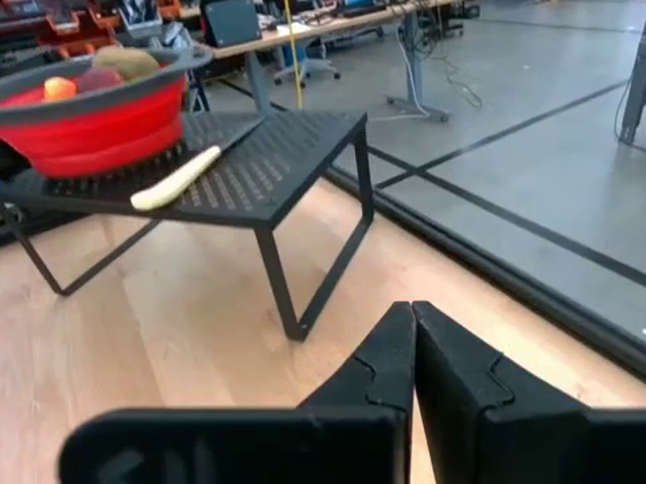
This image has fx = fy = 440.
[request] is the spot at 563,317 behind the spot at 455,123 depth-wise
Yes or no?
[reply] no
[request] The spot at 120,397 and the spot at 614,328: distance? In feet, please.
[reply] 1.4 feet
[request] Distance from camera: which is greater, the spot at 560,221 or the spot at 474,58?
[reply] the spot at 474,58
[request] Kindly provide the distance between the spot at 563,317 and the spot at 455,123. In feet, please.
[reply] 9.4 feet
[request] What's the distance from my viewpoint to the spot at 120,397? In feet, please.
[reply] 1.3 feet
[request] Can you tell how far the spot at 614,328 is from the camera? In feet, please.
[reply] 1.1 feet
